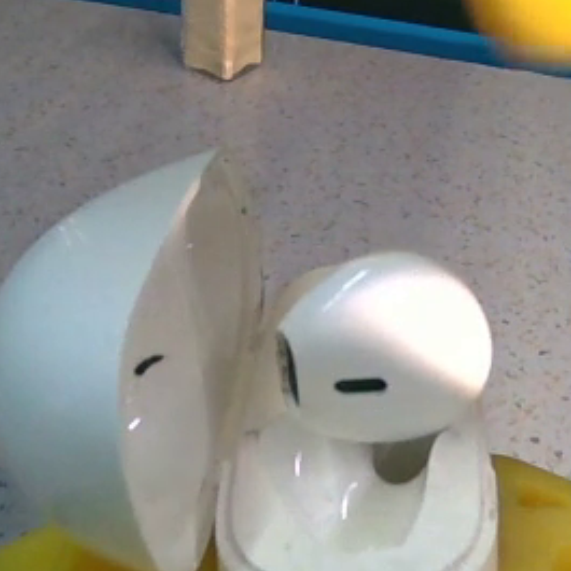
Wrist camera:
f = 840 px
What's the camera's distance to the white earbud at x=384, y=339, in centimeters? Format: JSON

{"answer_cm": 6.0}

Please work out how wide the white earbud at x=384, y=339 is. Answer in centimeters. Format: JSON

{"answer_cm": 1.5}

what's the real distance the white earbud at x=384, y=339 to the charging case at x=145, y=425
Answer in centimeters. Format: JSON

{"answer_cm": 1.7}

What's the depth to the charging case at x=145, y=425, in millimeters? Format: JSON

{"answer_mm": 53}

